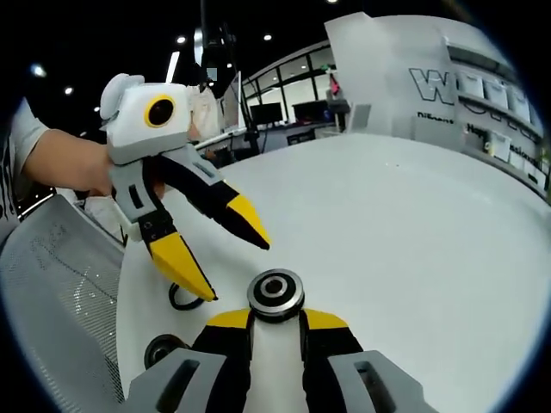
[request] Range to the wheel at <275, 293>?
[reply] 12.0 cm
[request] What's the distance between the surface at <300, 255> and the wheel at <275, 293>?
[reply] 6.6 cm
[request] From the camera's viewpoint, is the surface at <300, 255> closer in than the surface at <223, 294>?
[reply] No
